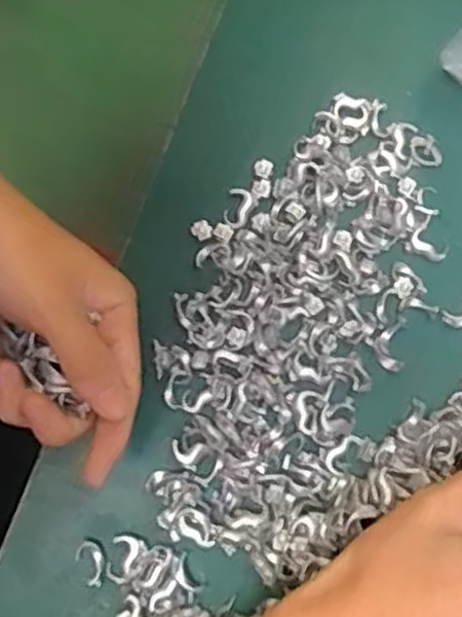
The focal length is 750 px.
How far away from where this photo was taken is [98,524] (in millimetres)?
361

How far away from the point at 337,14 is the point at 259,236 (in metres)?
0.129

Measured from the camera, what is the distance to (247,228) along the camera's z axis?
37.1 centimetres

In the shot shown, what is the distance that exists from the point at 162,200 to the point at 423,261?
5.30 inches

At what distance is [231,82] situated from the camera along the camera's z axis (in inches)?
14.87

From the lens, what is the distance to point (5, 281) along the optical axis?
300 millimetres

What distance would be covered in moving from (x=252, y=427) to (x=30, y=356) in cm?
10.7

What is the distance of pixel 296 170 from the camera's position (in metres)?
0.371

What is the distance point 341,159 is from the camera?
1.224 feet

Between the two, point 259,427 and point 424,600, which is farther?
point 259,427

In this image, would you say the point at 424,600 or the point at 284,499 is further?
the point at 284,499

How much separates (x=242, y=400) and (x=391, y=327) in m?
0.080

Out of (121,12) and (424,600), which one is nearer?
(424,600)

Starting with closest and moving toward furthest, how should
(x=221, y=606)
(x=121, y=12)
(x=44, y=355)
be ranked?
(x=44, y=355)
(x=221, y=606)
(x=121, y=12)

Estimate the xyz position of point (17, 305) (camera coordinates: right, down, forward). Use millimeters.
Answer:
(-83, -2, 302)

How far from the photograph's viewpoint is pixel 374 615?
0.284 metres

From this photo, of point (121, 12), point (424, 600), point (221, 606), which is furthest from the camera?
point (121, 12)

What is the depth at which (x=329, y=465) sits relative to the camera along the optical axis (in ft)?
1.181

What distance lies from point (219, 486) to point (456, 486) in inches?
4.29

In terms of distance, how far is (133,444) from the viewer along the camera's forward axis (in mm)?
364

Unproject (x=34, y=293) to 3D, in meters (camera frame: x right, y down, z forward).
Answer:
(-0.076, -0.007, 0.299)

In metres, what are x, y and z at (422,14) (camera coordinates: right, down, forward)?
(0.103, -0.158, 0.384)

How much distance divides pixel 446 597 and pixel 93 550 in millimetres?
157
